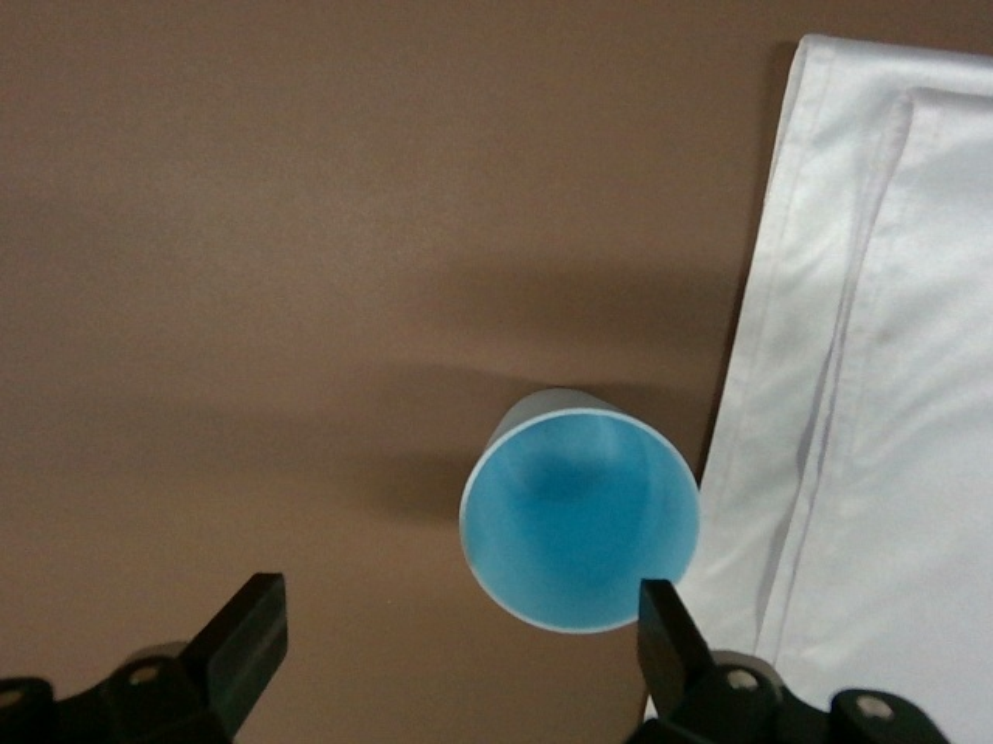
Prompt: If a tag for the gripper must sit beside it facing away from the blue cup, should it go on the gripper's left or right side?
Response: Left.

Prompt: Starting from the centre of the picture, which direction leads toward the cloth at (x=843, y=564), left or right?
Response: Right.

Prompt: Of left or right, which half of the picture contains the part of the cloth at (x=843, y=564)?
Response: Right.

